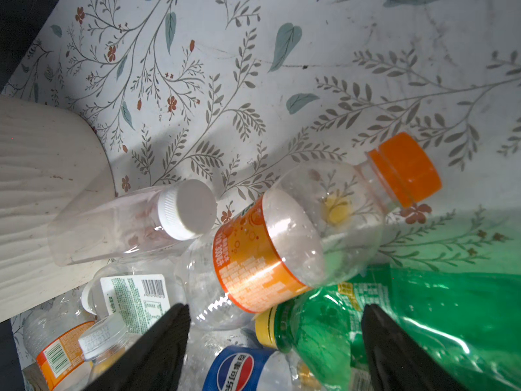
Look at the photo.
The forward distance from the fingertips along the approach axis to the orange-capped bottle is 23 millimetres.
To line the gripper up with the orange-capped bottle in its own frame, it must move 23 millimetres up.
